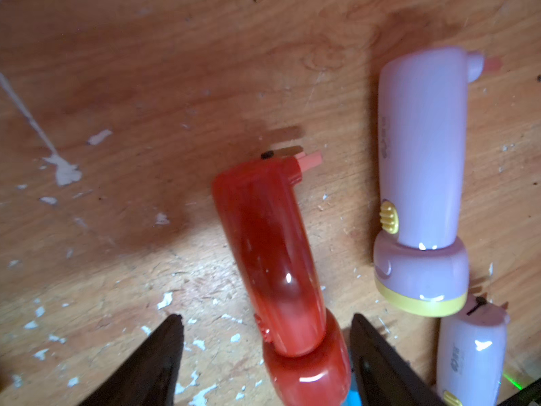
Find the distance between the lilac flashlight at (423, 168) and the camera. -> 11 centimetres.
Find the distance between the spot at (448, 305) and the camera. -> 12 centimetres.
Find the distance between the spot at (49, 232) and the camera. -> 10 centimetres.
